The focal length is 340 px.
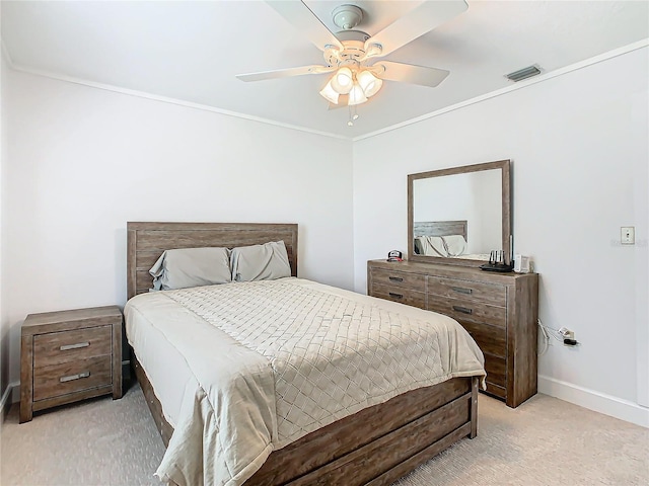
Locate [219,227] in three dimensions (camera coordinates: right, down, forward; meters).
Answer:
(-1.05, -0.16, 3.42)

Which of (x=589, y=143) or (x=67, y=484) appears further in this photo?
(x=589, y=143)

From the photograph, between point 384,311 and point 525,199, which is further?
point 525,199

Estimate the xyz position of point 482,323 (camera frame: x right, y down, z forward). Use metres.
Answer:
(1.23, 0.63, 2.67)

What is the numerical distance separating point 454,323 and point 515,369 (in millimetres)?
911

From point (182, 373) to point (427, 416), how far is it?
1.26 metres

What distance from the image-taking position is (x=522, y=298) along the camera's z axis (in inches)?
99.3

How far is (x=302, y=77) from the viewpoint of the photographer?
8.87 ft

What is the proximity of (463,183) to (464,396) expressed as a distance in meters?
1.99

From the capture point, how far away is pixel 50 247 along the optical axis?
2.70 metres

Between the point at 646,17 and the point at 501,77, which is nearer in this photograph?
the point at 646,17

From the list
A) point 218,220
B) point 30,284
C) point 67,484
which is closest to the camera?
point 67,484

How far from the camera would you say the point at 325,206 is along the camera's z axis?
434 cm

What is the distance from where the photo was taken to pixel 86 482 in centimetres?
170

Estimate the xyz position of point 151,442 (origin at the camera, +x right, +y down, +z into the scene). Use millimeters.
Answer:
(-1018, 1180, 2018)

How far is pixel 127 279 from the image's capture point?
2963 millimetres

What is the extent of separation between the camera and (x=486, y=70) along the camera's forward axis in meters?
2.58

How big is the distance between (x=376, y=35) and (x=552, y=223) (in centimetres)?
198

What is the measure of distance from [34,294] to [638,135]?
446cm

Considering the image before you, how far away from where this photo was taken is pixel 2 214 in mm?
2404

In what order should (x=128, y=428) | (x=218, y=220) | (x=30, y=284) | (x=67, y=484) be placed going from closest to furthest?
(x=67, y=484) < (x=128, y=428) < (x=30, y=284) < (x=218, y=220)

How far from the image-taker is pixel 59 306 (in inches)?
107

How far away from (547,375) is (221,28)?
336cm
